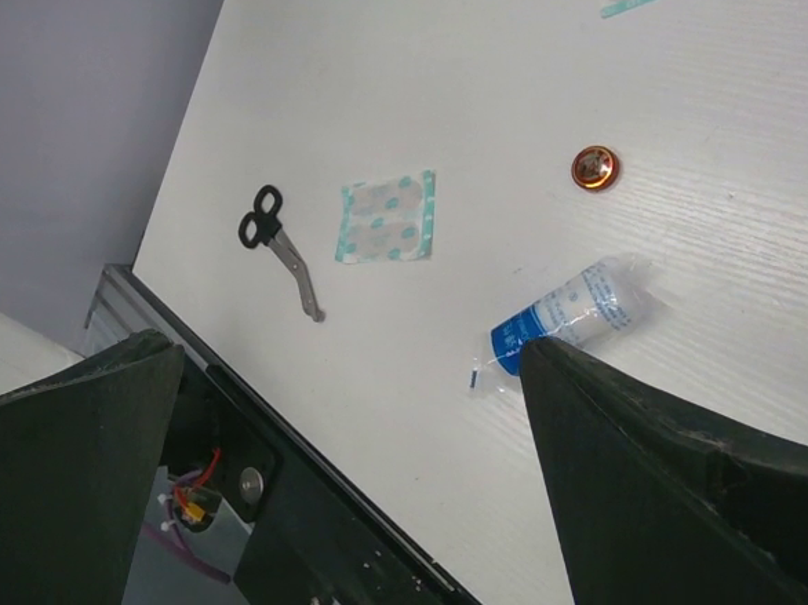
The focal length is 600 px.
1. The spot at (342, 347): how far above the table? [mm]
0 mm
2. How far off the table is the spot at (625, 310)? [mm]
22 mm
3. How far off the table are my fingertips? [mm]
232 mm
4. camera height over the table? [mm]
344 mm
